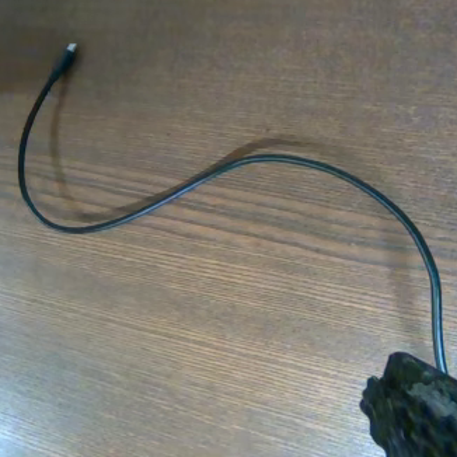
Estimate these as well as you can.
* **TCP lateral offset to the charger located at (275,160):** Right: 7 cm.
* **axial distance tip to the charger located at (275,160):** 20 cm.
